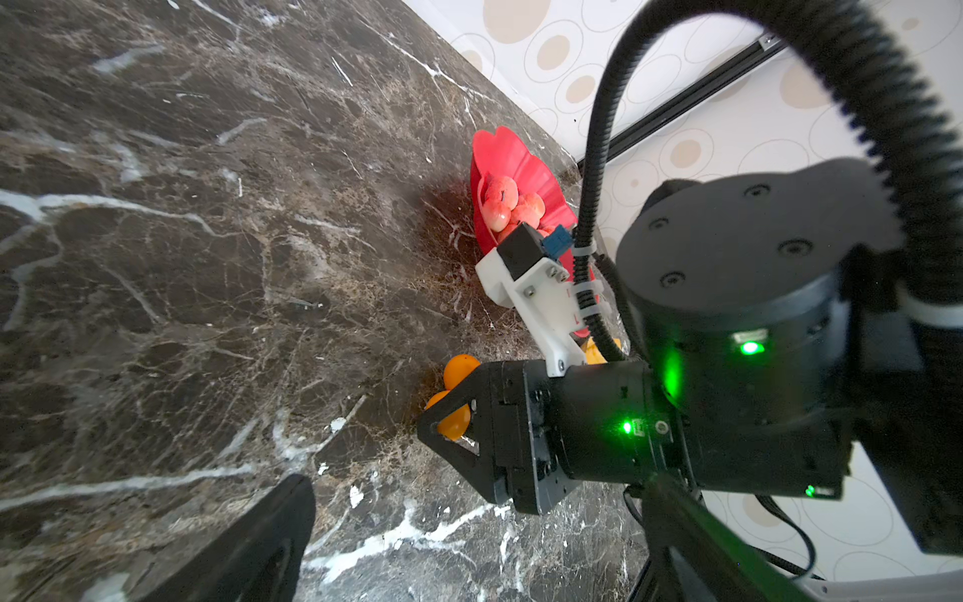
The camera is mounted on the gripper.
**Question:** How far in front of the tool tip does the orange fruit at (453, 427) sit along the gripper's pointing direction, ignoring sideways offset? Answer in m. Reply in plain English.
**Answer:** Only counting the approach direction, the orange fruit at (453, 427) is forward of the fingertip plane by 0.112 m.

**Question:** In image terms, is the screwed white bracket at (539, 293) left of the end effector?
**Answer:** no

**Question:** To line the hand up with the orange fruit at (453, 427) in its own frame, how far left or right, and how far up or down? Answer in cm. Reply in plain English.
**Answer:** In the tool frame, pointing the fingers straight at the orange fruit at (453, 427) calls for a shift of 1.7 cm to the left and 9.4 cm down.

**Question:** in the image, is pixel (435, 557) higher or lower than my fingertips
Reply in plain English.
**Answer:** Pixel (435, 557) is lower in the image.

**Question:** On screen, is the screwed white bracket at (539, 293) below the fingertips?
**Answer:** No.

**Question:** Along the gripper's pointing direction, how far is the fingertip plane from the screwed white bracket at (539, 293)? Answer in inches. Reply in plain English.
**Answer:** Measured along the approach axis, the fingertips are short of the screwed white bracket at (539, 293) by 5.1 in.

